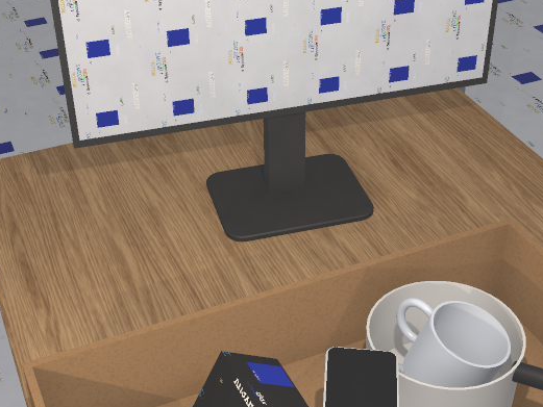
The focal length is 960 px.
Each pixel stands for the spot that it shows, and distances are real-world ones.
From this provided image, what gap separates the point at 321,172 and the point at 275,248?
0.18 meters

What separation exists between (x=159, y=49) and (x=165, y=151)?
1.079 ft

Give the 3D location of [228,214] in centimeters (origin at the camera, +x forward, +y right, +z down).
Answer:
(136.6, -6.1, 1.6)

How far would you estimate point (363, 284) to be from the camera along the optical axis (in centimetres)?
111.4

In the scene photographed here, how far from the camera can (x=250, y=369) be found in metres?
0.87

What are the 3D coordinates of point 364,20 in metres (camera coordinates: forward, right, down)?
(1.273, 0.123, -0.243)

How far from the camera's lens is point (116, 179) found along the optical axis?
1.46 m

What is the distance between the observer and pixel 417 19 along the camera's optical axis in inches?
51.00

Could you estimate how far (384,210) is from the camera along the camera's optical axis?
138.7cm

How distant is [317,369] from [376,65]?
0.44 metres

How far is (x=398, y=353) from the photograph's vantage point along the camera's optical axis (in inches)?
45.03

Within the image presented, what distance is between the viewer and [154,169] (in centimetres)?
148.2

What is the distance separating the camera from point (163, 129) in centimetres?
128.4

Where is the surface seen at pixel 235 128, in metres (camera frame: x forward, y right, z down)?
(1.576, -0.060, -0.124)

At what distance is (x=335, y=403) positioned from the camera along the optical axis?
0.95 meters
